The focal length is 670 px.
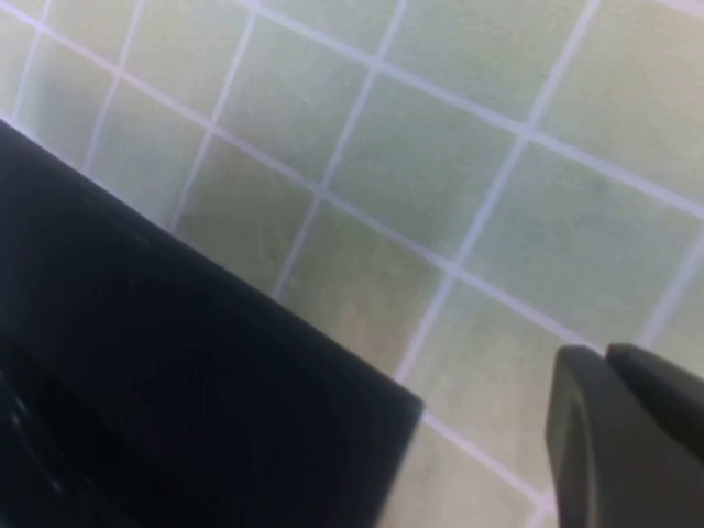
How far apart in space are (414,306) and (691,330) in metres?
0.07

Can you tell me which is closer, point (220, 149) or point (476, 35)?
point (476, 35)

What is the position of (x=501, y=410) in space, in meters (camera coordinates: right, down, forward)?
(0.040, 0.035, 0.177)

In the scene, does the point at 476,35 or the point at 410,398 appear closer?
the point at 410,398

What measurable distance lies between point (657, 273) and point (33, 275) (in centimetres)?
17.0

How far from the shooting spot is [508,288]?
0.18 meters

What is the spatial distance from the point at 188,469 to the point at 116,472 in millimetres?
32

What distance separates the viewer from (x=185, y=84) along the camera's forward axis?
0.760ft

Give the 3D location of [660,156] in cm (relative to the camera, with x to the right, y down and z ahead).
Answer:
(7.3, -2.8, 15.8)

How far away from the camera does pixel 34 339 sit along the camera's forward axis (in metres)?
0.20

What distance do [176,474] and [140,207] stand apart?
0.11m

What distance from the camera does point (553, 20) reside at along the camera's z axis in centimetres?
17.0

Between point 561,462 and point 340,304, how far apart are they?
0.10 metres

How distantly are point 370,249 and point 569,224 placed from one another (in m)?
0.06

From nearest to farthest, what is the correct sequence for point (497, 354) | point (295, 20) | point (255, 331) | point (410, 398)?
point (410, 398) < point (255, 331) < point (497, 354) < point (295, 20)

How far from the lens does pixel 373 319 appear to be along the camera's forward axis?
0.644 feet

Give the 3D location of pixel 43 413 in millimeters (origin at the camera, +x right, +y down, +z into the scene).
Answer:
(-95, 42, 209)

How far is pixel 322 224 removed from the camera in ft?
0.67

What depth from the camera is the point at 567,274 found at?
0.17 metres

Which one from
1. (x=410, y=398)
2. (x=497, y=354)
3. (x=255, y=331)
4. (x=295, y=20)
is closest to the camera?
(x=410, y=398)

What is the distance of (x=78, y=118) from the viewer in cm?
25.9

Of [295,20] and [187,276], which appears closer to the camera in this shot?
[187,276]

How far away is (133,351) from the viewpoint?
0.18 m
